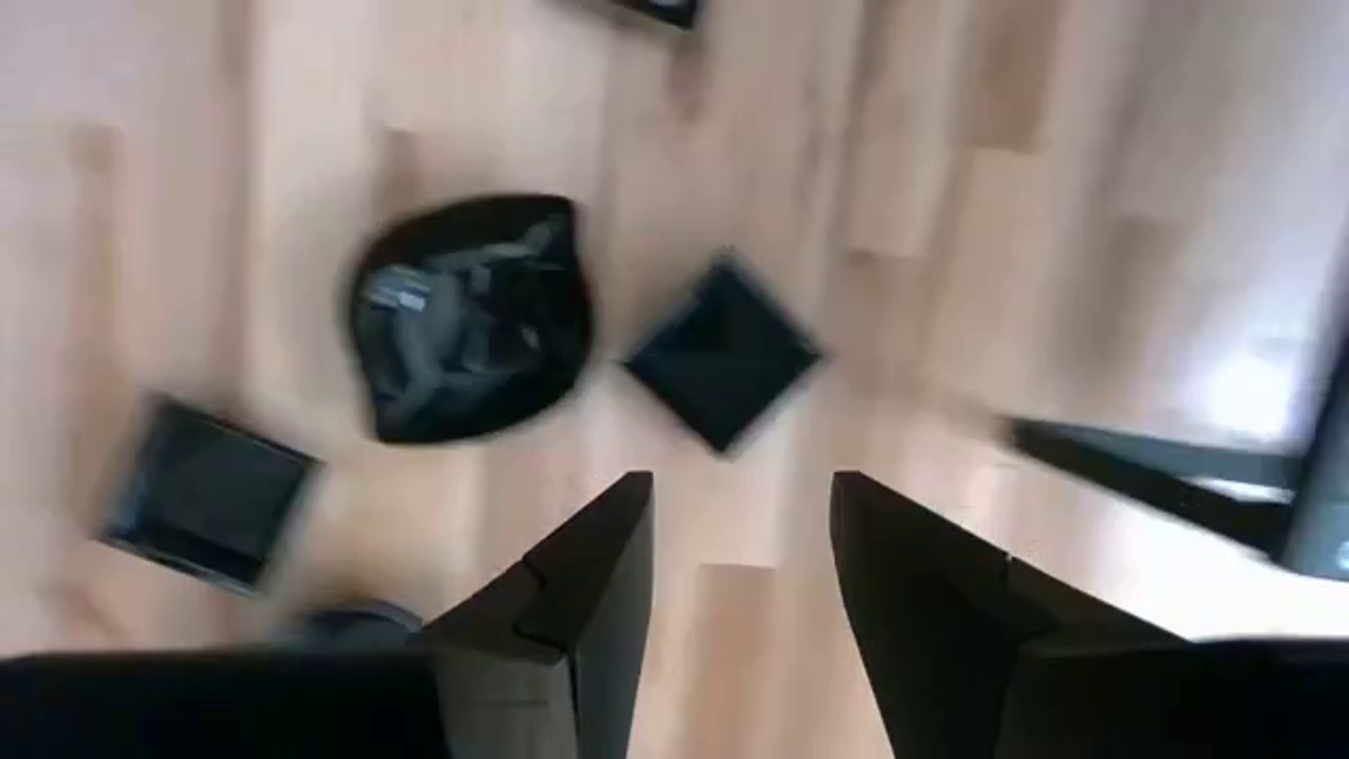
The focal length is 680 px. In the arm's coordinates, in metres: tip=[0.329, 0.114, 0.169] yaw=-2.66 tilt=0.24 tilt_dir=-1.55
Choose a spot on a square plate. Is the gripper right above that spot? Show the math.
Square plate: pixel (724, 357)
Going straight down, the gripper lands at: (668, 366)
Gap right in the image ~ 0.023 m
Gap up in the image ~ 0.003 m
Image right, in the arm's axes = (cos(yaw), sin(yaw)) = (cos(-2.66), sin(-2.66)) = (-0.886, -0.463)
Image up, in the arm's axes = (-sin(yaw), cos(yaw)) = (0.463, -0.886)
Move = gap right * image right + gap up * image up = 0.023 * (-0.886, -0.463) + 0.003 * (0.463, -0.886) = (-0.019, -0.013) m
Target = tip + move = (0.329, 0.114) + (-0.019, -0.013) = (0.310, 0.101) m
Length of the move = sqrt((-0.019)**2 + (-0.013)**2) = 0.023 m
Lined up (within 0.02 m)? 0.023 >= 0.02, so no
